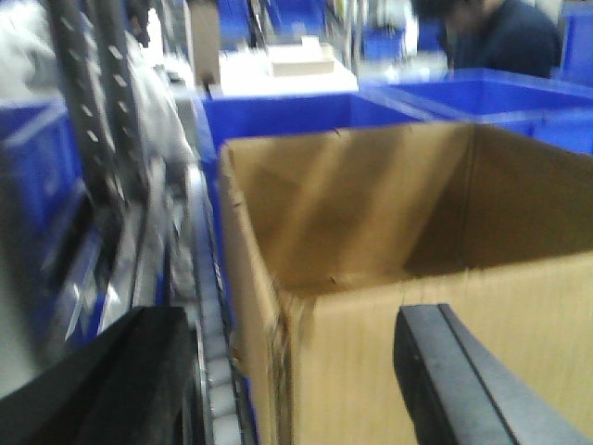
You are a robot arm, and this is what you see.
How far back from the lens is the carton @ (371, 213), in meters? Approx. 0.583 meters
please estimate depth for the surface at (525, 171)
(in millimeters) Approx. 508 millimeters
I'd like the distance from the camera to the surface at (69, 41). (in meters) Approx. 0.749 meters
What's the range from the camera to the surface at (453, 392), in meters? Approx. 0.078 meters
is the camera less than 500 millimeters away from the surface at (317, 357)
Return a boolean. True
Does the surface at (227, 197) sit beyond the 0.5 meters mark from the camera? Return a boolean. False
